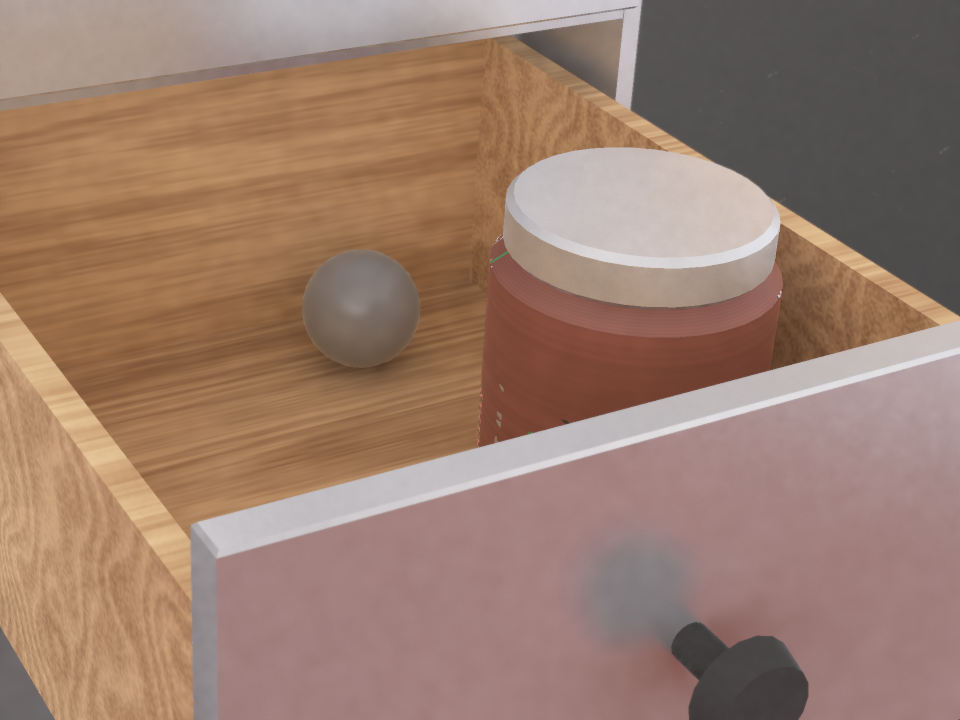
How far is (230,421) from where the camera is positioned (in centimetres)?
61.9

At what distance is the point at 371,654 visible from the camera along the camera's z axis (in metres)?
0.386

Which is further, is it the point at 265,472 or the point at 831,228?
the point at 831,228

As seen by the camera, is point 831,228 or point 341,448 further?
point 831,228

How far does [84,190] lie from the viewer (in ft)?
2.021

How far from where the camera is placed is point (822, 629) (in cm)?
46.1

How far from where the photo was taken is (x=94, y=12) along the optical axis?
0.510 meters

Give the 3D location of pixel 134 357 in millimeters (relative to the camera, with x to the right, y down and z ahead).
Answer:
(-117, -1, 651)

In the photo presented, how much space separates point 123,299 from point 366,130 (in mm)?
101

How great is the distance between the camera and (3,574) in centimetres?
50.9

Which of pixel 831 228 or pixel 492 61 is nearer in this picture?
pixel 492 61

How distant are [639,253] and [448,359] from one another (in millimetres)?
190

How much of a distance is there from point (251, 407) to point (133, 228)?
7.1 centimetres

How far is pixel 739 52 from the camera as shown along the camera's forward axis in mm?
1351

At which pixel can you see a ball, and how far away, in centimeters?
[361,308], 62.9 centimeters

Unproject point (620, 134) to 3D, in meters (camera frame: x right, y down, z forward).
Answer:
(0.044, -0.071, 0.609)

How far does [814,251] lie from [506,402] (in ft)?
0.322

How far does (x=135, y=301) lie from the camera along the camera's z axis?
64.5 cm
